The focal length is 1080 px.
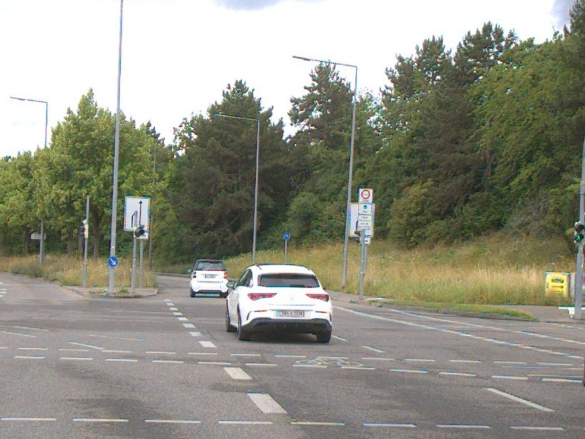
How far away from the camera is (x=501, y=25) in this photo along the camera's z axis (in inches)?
2887

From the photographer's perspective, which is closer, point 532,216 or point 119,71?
point 119,71

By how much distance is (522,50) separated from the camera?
7085cm

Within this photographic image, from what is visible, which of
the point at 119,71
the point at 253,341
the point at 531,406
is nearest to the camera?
the point at 531,406

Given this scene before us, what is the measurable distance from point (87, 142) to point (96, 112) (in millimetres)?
2114

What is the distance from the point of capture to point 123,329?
23.6 meters

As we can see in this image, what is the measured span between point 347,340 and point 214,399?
34.7 ft

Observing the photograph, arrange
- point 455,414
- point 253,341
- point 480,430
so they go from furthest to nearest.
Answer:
1. point 253,341
2. point 455,414
3. point 480,430

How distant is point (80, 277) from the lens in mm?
53989

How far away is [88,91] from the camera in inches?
2473

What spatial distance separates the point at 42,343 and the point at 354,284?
36.4 metres

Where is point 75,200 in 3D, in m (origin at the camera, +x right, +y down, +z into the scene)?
(-12.13, -1.05, 59.95)

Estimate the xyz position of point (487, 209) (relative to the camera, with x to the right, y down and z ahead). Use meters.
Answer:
(12.32, -0.58, 71.27)

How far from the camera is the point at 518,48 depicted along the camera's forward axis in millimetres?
70952

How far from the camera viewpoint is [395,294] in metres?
45.9

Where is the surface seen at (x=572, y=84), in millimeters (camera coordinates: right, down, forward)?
(13925, -6435, 56607)

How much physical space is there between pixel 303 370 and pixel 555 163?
166 feet

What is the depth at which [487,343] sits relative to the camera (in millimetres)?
21920

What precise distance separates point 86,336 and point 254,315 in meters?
3.44

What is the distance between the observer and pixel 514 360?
1782 cm

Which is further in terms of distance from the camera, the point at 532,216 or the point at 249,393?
the point at 532,216

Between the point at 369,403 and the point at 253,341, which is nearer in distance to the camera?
the point at 369,403

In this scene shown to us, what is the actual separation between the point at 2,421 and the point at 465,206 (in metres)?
61.8
